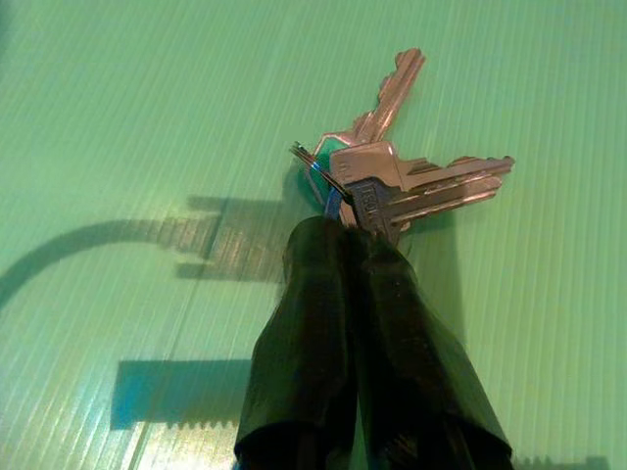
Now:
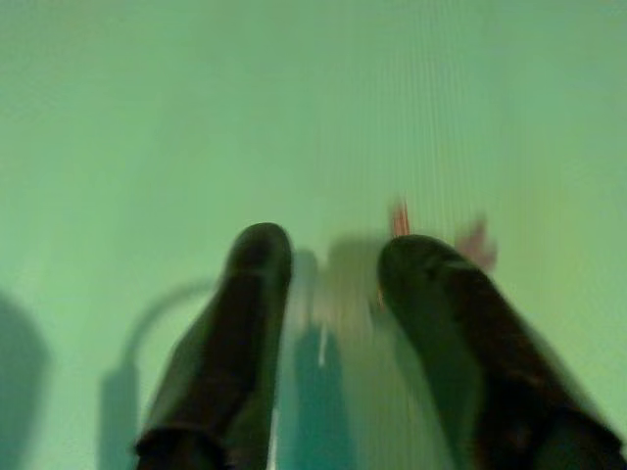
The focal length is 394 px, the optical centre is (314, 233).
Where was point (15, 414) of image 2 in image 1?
out of view
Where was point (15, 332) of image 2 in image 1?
out of view
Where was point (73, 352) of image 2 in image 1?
out of view
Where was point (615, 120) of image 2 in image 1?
out of view
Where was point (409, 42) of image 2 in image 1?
out of view
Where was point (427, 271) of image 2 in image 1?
on the gripper
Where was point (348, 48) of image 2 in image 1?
out of view
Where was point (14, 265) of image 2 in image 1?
out of view
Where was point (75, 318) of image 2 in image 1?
out of view
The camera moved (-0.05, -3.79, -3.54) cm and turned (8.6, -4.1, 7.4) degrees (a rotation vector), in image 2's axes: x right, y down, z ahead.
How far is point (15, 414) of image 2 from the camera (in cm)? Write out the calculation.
Match in image 1: out of view, so can't triangulate
Estimated depth ≈ 12.1 cm
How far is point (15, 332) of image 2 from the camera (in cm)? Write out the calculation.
Match in image 1: out of view, so can't triangulate
Estimated depth ≈ 13.3 cm
